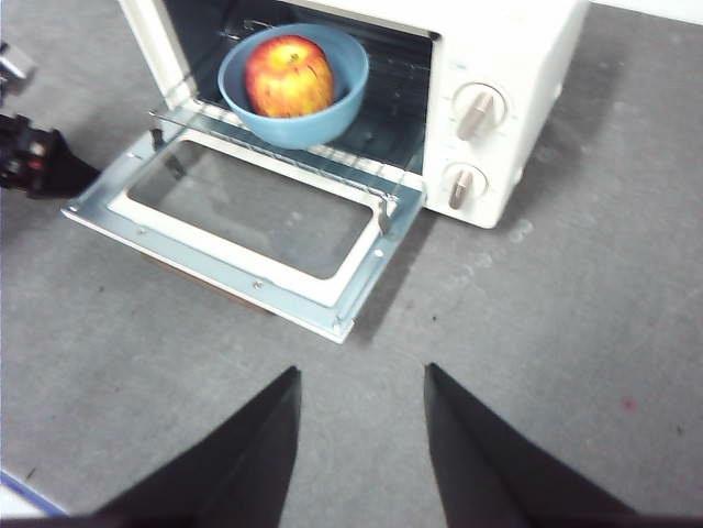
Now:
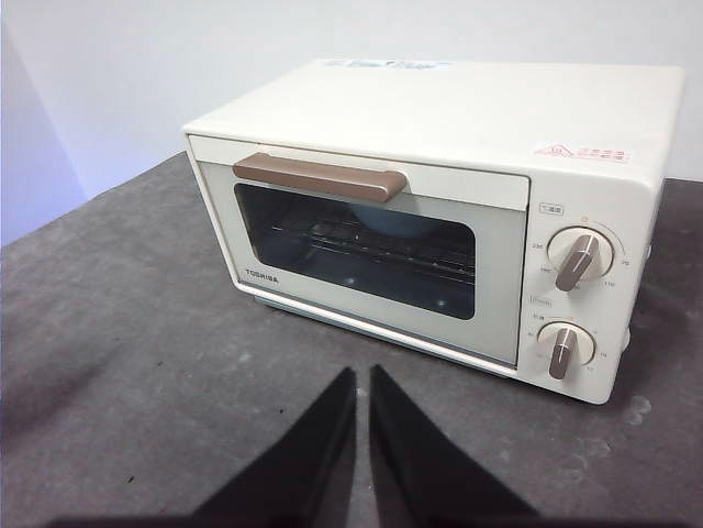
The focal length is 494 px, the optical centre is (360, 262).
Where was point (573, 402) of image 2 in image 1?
[469, 225]
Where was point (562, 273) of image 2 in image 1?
[461, 125]
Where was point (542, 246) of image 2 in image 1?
[449, 99]
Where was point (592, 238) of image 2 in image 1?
[489, 95]
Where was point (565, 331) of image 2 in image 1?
[463, 172]
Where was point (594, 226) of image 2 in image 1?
[492, 84]
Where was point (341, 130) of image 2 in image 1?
out of view
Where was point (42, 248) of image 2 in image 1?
out of view
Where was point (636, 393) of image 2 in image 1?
[523, 217]
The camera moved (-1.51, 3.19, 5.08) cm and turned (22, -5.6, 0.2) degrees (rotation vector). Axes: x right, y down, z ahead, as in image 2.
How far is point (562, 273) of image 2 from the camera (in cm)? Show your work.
In image 1: (461, 125)
Lens distortion: small
Without the rotation = (461, 125) rotated by (-22, 5.6, -0.2) degrees = (509, 317)
Shift in x = 509 − 562 = -53 px
Pixels from centre = 509 − 360 = 149 px
Depth = (focal length × move right − pixels from centre × move ahead) ÷ shift = (494 × (-1.51) − 149 × 5.08) ÷ (-53) = (-745.94 − 756.92) ÷ (-53) = -1502.86 ÷ (-53) = 28.4 cm
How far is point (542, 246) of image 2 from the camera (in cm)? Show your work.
In image 1: (449, 99)
Lens distortion: small
Without the rotation = (449, 99) rotated by (-22, 5.6, -0.2) degrees = (495, 293)
Shift in x = 495 − 542 = -47 px
Pixels from centre = 495 − 360 = 135 px
Depth = (focal length × move right − pixels from centre × move ahead) ÷ shift = (494 × (-1.51) − 135 × 5.08) ÷ (-47) = (-745.94 − 685.8) ÷ (-47) = -1431.74 ÷ (-47) = 30.5 cm
